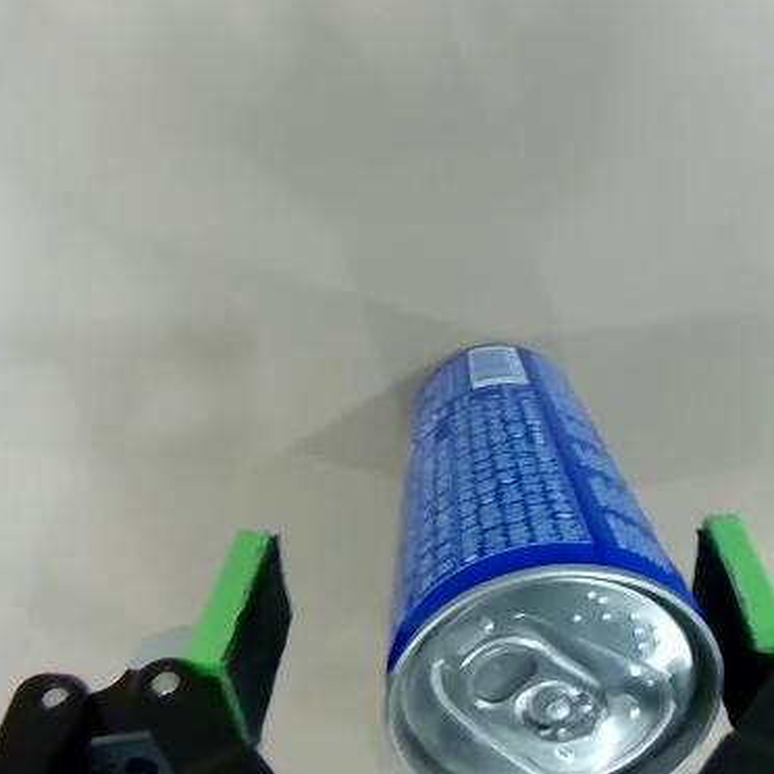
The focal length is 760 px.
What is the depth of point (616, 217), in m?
0.217
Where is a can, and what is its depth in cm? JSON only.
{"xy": [558, 666], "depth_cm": 10.2}
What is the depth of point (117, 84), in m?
0.198
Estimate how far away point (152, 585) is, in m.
0.236
